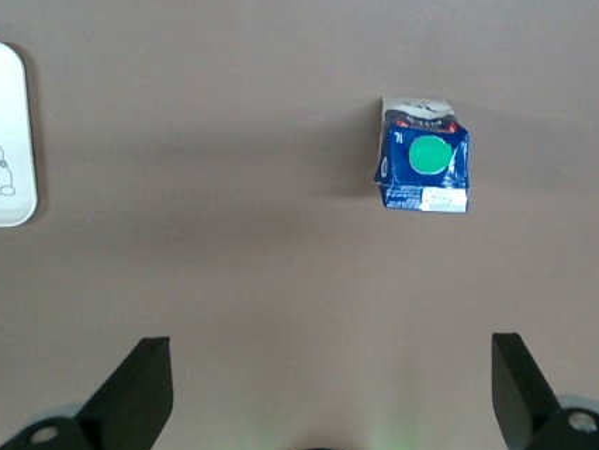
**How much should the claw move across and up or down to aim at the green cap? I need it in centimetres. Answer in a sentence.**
Move 6.4 cm to the right and 1.8 cm up to align with the green cap.

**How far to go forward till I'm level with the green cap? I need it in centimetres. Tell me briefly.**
Still 29.8 cm.

